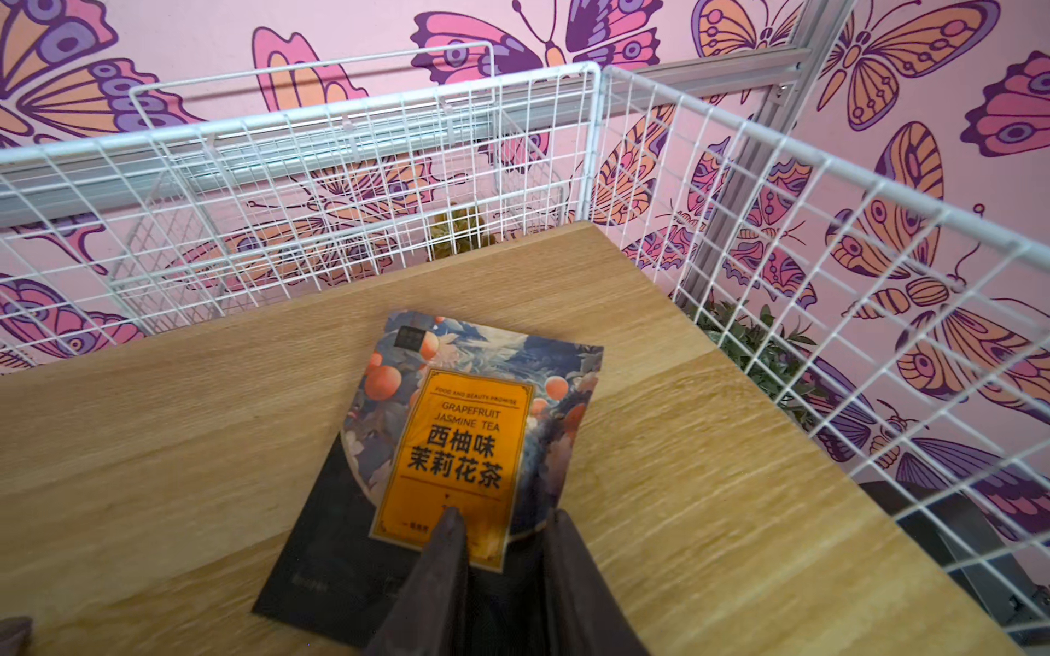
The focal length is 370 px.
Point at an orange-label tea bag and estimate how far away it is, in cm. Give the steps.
Pixel: (457, 456)
Opposite edges: (396, 456), (515, 477)
Size in the image = √((515 − 396)² + (477 − 456)²) = 121 px
Physical size ≈ 3.4 cm
Depth = focal length × physical size / size in the image = 370 × 3.4 / 121 = 10.4 cm
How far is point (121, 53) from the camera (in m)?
0.252
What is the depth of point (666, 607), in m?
0.087
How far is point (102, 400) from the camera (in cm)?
12.6
